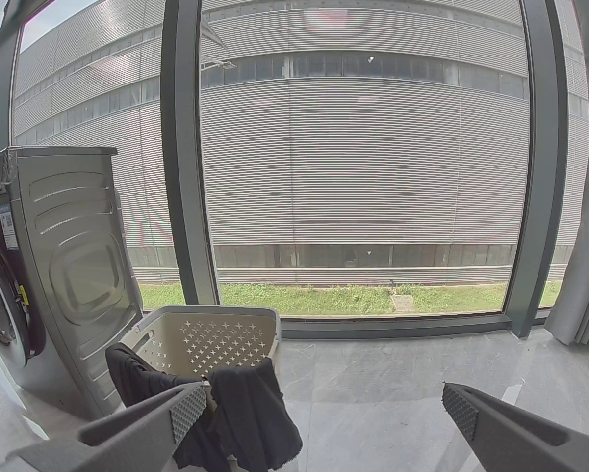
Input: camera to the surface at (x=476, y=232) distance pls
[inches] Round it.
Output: approximately 37 inches
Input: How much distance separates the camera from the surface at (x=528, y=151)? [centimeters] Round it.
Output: approximately 82 centimeters
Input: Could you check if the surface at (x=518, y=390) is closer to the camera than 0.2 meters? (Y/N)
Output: N
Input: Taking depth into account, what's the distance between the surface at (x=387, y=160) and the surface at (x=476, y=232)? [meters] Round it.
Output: approximately 0.51 meters
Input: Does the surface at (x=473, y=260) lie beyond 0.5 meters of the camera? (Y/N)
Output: Y
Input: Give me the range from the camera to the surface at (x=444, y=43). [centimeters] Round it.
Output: approximately 77 centimeters
